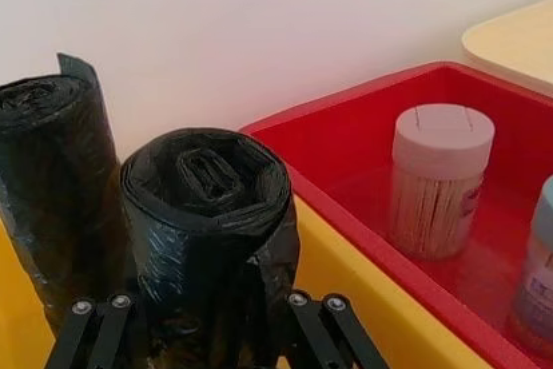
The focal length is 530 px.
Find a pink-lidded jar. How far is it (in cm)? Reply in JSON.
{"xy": [442, 141], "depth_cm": 27.4}
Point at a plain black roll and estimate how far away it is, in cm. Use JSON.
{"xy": [38, 134], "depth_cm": 16.4}
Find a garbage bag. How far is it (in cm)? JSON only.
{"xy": [219, 235], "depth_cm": 12.1}
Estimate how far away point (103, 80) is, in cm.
35.4
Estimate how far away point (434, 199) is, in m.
0.29
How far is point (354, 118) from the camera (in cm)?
36.7
